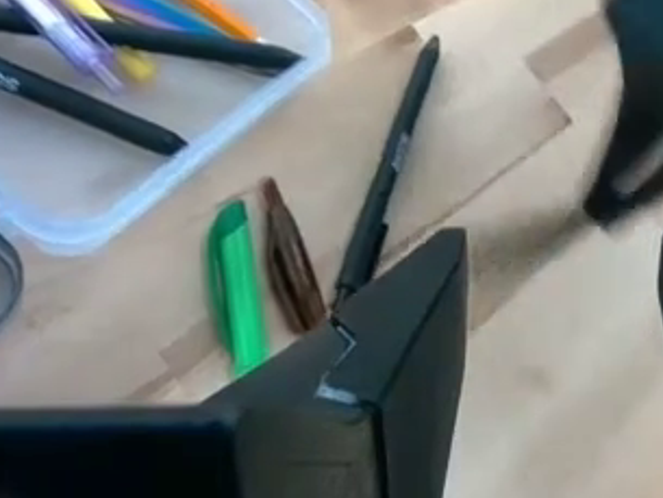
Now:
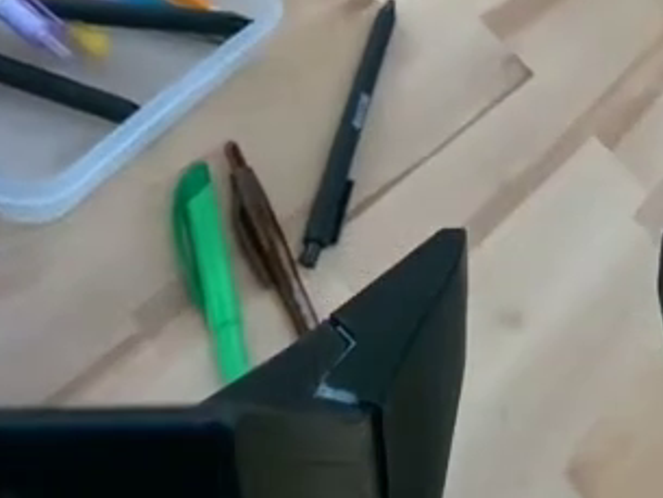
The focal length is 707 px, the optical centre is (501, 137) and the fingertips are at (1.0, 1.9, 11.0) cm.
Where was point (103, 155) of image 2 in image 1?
[145, 190]
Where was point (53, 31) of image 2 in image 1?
[103, 59]
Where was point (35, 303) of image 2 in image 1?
[67, 339]
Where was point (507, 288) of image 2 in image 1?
[534, 347]
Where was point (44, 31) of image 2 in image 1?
[95, 59]
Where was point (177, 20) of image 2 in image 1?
[223, 50]
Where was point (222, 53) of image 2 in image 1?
[271, 88]
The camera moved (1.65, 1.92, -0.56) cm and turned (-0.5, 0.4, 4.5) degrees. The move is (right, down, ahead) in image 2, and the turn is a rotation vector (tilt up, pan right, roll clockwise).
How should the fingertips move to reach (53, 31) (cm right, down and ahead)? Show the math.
In image 1: (103, 59)
Lens distortion: small
Without the rotation = (103, 59) rotated by (0.5, -0.4, -4.5) degrees = (91, 84)
Disparity in y = 84 - 31 = 53 px
Pixels from centre = 84 - 137 = -53 px
Depth = (focal length * move down - pixels from centre * move ahead) / disparity = (707 * 1.92 - (-53) * (-0.56)) / 53 = (1357.44 - 29.68) / 53 = 1327.76 / 53 = 25.1 cm
Right of the camera ~ -16.1 cm
Down from the camera ~ -3.8 cm
Offset = (right, down, depth) - fingertips = (-16.1, -3.8, 25.1) - (1.0, 1.9, 11.0) = (-17.1, -5.7, 14.1) cm
Between the fingers? no
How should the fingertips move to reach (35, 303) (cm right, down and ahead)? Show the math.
In image 1: (67, 339)
Lens distortion: small
Without the rotation = (67, 339) rotated by (0.5, -0.4, -4.5) degrees = (78, 367)
Disparity in y = 367 - 303 = 64 px
Pixels from centre = 367 - 137 = 230 px
Depth = (focal length * move down - pixels from centre * move ahead) / disparity = (707 * 1.92 - 230 * (-0.56)) / 64 = (1357.44 - (-128.8)) / 64 = 1486.24 / 64 = 23.2 cm
Right of the camera ~ -15.5 cm
Down from the camera ~ 5.5 cm
Offset = (right, down, depth) - fingertips = (-15.5, 5.5, 23.2) - (1.0, 1.9, 11.0) = (-16.5, 3.6, 12.2) cm
Between the fingers? no
